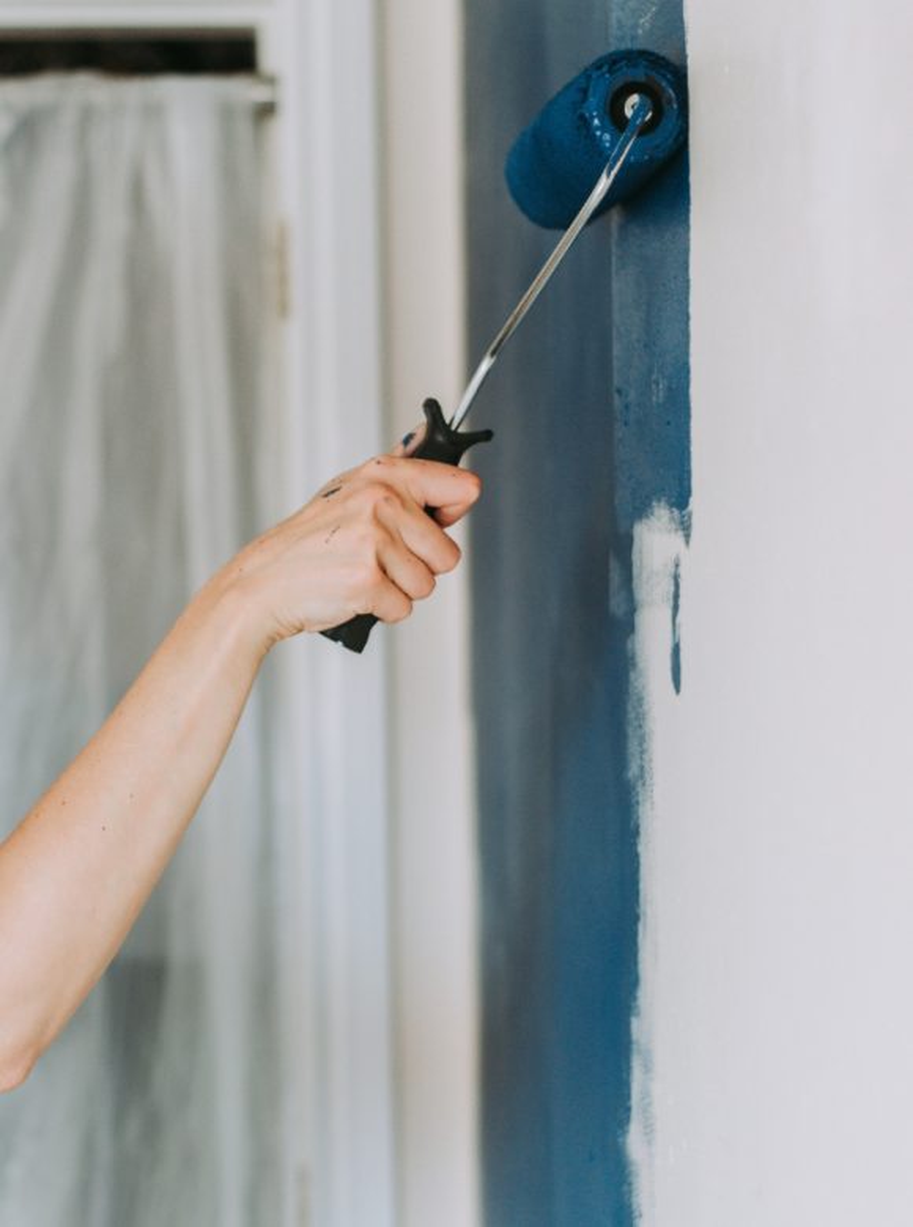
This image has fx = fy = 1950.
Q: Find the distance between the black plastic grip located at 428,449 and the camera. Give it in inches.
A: Looks like 41.0 inches.
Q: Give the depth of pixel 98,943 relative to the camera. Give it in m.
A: Depth: 1.068 metres.
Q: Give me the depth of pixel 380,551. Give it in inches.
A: 39.9 inches or so.
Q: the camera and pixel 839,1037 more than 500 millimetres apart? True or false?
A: True.
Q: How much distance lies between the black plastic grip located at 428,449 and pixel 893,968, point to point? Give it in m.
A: Just about 0.400 metres.
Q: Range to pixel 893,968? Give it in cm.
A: About 77.4 centimetres.
